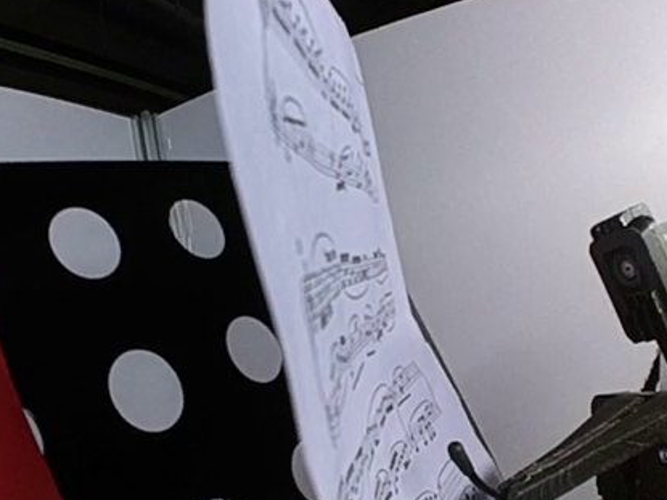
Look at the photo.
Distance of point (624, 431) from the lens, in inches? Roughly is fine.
Point (624, 431) lies at roughly 7in from the camera.

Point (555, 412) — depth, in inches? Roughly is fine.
Point (555, 412) is at a depth of 23in.

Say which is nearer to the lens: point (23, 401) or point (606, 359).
Comparing point (23, 401) and point (606, 359), the smaller distance from the camera belongs to point (23, 401).

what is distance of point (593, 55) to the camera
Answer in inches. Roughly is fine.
The z-distance from the camera to point (593, 55) is 21in.

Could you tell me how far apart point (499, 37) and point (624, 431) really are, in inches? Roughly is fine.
The segment joining point (499, 37) and point (624, 431) has a length of 21in.

